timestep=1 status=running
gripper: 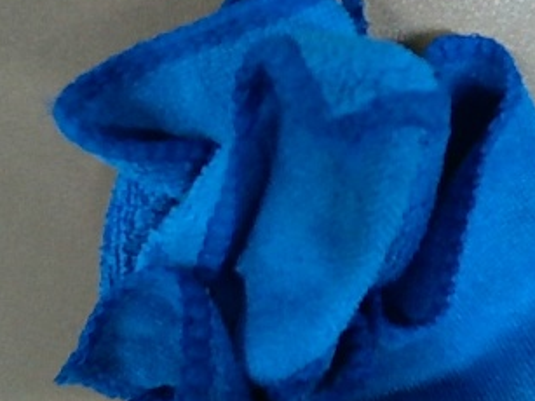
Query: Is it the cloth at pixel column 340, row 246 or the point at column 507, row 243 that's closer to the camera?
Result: the cloth at pixel column 340, row 246
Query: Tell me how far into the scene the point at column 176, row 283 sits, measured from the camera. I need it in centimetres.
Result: approx. 11.8 centimeters
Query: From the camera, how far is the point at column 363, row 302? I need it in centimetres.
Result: approx. 12.7 centimeters
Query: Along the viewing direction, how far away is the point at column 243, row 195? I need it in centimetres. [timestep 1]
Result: approx. 11.8 centimeters
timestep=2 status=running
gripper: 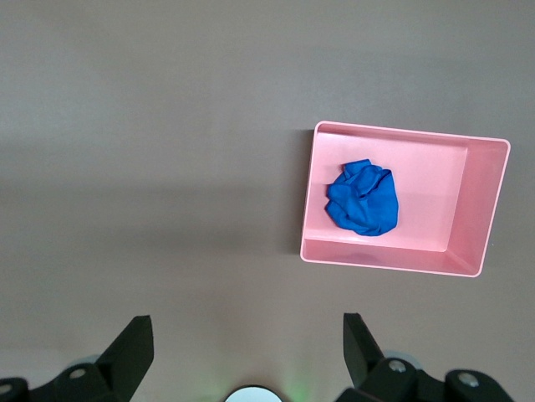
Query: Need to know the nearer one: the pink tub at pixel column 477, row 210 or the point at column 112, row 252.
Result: the pink tub at pixel column 477, row 210
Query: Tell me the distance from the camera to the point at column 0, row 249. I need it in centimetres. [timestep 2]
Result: approx. 69.2 centimeters
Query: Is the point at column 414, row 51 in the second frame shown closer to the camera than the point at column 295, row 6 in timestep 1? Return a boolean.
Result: false
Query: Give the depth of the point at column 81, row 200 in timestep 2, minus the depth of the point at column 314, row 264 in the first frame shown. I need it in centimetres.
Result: 55.1 centimeters
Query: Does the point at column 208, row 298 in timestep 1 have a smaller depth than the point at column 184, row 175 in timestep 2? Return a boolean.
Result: true
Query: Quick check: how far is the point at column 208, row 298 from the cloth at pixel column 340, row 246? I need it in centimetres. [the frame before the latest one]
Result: approx. 2.4 centimeters
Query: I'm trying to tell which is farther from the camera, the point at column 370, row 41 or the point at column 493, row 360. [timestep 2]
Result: the point at column 493, row 360
